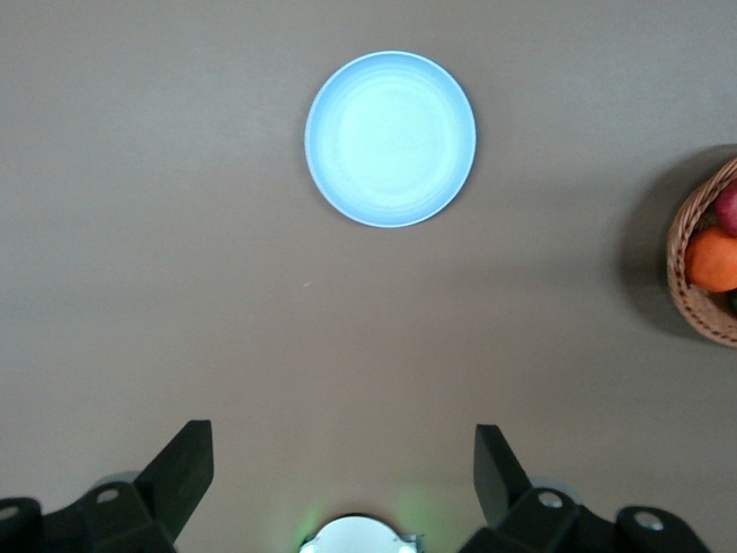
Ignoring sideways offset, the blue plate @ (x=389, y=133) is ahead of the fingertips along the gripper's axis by 39.3 centimetres.
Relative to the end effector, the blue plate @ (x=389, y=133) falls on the right.
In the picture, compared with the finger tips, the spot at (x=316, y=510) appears lower.
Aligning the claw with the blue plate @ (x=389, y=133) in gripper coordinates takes 3.1 centimetres to the right and 20.7 centimetres up.
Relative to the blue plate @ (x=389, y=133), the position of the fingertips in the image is lower.
